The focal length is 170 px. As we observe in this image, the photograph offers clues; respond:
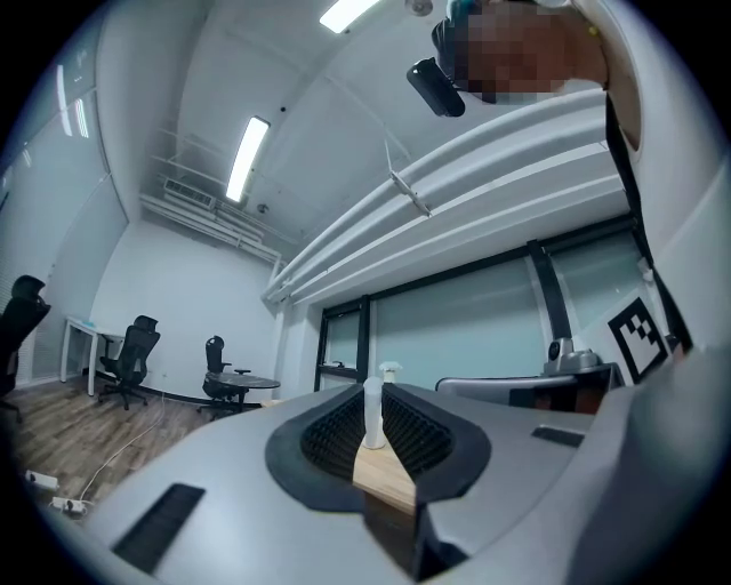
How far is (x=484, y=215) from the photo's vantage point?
3.214ft

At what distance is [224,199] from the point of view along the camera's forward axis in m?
2.16

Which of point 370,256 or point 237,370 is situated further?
point 237,370

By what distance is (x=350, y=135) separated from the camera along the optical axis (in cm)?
151.7

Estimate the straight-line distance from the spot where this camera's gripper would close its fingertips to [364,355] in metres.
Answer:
1.73

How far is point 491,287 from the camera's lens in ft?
3.68

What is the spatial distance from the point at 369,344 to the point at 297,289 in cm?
145.9

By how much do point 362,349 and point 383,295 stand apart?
2.000 feet

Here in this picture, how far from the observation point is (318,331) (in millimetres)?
2432

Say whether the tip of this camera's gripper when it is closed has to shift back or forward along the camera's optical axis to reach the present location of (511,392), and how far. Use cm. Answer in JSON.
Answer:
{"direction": "back", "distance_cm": 1.9}

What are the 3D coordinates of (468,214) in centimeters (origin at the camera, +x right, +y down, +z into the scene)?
(69.3, -55.4, 102.8)

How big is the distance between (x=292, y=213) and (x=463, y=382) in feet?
10.43

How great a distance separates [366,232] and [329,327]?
162.6cm

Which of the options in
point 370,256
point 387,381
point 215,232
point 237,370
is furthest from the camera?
point 215,232

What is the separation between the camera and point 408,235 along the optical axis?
131.4 centimetres

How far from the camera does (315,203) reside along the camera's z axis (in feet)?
8.04

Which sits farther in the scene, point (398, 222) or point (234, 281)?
point (234, 281)

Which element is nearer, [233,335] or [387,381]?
[387,381]

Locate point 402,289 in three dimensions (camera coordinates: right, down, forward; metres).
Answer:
(0.337, -0.047, 1.672)

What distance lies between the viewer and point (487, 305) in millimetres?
1111

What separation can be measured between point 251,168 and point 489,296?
124.21 inches

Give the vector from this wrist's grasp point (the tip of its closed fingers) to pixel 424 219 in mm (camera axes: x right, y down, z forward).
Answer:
(398, -595, 1051)

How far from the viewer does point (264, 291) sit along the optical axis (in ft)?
8.82

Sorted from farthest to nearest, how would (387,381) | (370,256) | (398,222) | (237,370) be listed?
(237,370) > (370,256) > (398,222) > (387,381)

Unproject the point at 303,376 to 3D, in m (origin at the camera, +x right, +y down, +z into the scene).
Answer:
(-0.870, 1.100, 2.098)

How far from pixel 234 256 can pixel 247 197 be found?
107.0 centimetres

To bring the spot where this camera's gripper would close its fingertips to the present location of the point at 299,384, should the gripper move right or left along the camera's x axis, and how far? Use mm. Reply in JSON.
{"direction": "left", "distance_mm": 911}
